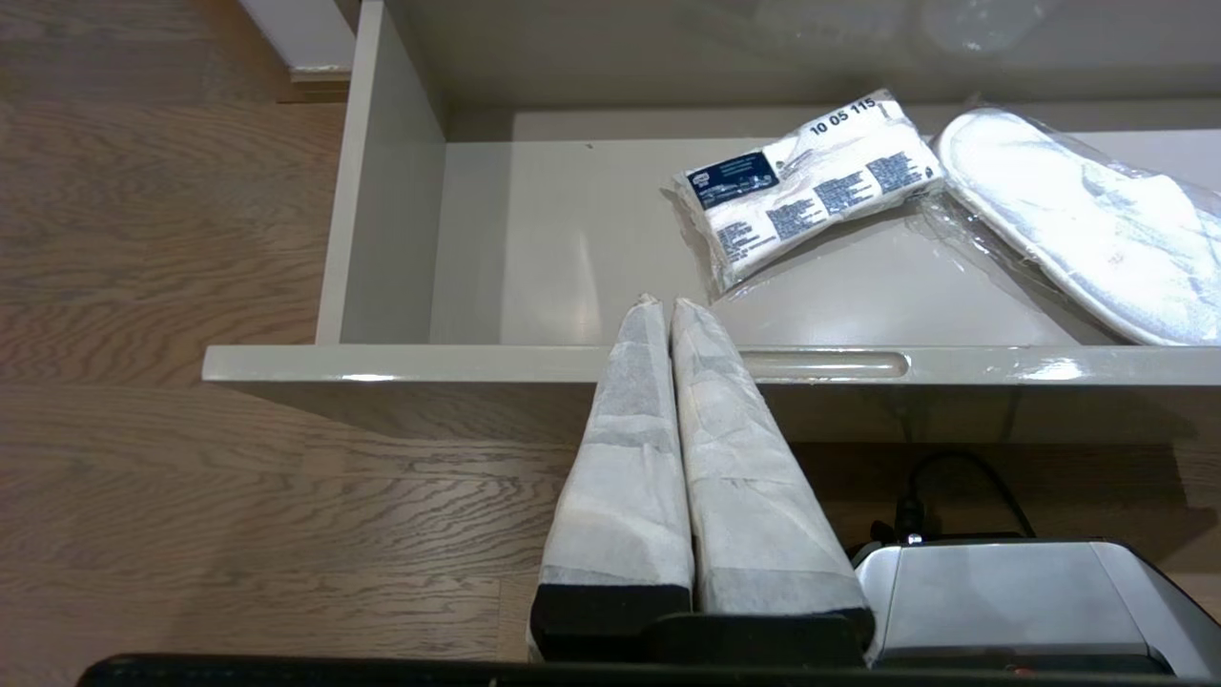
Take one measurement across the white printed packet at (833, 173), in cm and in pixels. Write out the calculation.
Actual size: about 19.3 cm
Edges: (701, 233), (919, 135)
Size in pixels = sqrt((919 - 701)^2 + (233 - 135)^2) = 239 px
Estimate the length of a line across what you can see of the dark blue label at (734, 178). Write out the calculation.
Actual size: about 6.8 cm
Edges: (696, 192), (770, 166)
Size in pixels = sqrt((770 - 696)^2 + (192 - 166)^2) = 78 px
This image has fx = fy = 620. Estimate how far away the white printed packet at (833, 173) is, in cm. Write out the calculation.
Distance from the camera = focal length * actual size / size in pixels = 620 * 19.3 / 239 = 50.1 cm
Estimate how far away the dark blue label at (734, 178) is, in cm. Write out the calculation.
Distance from the camera = focal length * actual size / size in pixels = 620 * 6.8 / 78 = 54.1 cm
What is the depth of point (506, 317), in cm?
53.1
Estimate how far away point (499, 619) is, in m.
0.831
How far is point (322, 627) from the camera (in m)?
0.844
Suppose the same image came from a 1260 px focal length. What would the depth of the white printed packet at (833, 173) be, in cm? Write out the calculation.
Distance from the camera = focal length * actual size / size in pixels = 1260 * 19.3 / 239 = 101.7 cm
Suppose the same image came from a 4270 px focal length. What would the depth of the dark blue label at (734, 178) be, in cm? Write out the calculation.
Distance from the camera = focal length * actual size / size in pixels = 4270 * 6.8 / 78 = 372.3 cm
